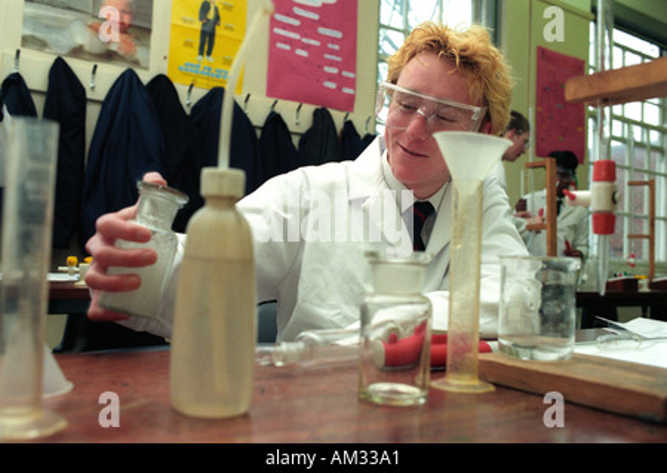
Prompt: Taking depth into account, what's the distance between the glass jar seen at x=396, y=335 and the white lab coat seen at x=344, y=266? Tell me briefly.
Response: ~59 cm

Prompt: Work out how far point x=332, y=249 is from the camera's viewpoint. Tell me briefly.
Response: 134 cm from the camera.

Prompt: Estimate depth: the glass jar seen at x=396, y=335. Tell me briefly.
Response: It's about 74 cm away.

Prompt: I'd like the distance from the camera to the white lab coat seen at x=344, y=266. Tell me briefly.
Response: Roughly 133 cm.

